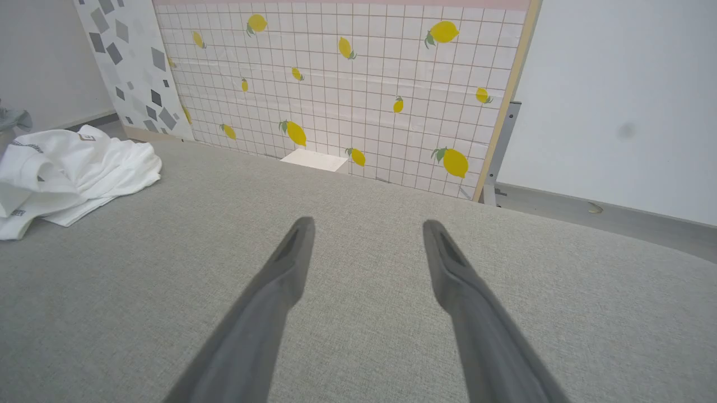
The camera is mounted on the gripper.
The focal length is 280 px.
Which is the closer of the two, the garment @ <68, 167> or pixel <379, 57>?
the garment @ <68, 167>
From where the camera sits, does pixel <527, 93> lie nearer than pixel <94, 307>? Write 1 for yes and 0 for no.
0
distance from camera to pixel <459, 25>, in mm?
about 695 mm
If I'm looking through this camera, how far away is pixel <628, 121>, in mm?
about 803 mm
